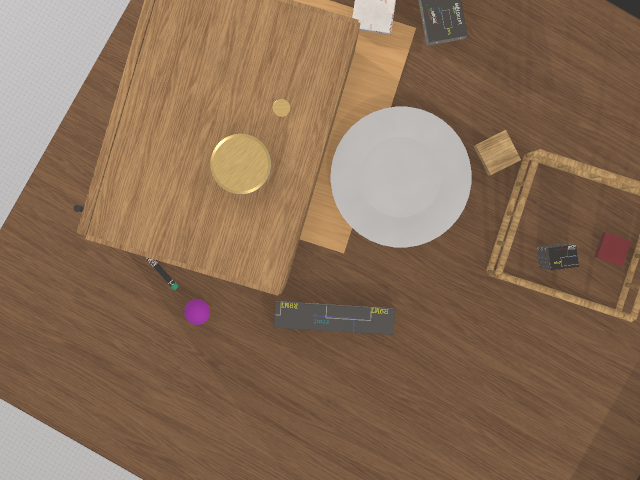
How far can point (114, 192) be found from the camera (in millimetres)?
3224

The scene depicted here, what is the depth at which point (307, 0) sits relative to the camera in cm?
378.0

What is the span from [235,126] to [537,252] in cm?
75.9

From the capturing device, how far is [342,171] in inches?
148.41

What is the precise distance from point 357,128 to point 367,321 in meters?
0.319

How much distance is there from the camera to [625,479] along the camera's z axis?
3789 millimetres

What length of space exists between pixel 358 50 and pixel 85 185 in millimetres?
506

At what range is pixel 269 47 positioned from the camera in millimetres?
3222

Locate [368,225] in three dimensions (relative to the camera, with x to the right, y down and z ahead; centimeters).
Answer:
(8.0, -2.4, 377.1)

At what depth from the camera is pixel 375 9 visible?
12.310ft

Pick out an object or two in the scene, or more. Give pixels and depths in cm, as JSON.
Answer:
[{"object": "ball", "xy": [197, 311], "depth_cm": 374.4}, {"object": "plate", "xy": [401, 177], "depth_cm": 377.9}]

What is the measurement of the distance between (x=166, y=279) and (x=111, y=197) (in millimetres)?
568

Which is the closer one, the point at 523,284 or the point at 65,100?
the point at 523,284

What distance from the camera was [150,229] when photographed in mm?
3224

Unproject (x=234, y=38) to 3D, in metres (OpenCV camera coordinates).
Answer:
(-0.121, -0.285, 3.222)

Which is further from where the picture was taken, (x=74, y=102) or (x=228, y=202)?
(x=74, y=102)

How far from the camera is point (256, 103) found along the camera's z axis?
322.3cm

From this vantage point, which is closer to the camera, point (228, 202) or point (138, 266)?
point (228, 202)
